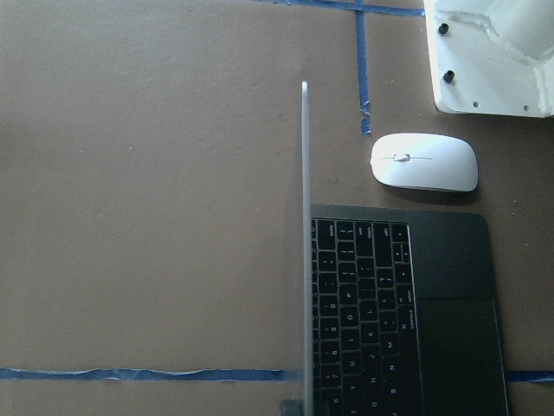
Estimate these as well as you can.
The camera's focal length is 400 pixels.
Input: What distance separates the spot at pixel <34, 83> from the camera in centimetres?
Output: about 40.3 cm
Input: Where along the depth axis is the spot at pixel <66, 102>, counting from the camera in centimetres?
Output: about 40.2 cm
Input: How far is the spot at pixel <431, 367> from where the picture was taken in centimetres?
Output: about 35.7 cm
